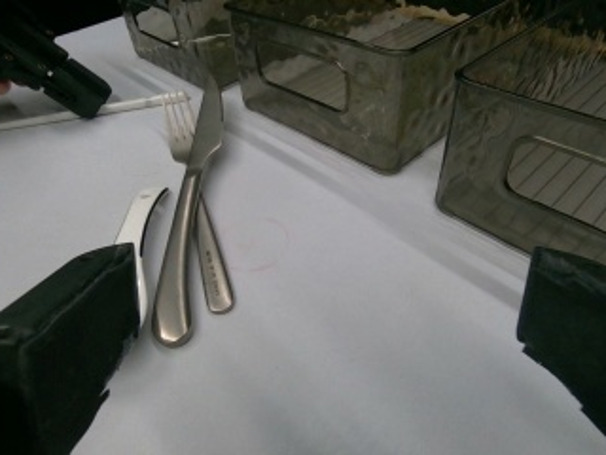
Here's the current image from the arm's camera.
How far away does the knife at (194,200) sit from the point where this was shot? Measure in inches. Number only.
9.3
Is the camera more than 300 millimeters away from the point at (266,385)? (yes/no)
no
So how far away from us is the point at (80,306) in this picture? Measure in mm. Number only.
66
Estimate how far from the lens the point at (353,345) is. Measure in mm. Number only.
174
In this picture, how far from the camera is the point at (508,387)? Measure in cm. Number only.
15.8
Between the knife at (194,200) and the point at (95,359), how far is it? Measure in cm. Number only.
17.2
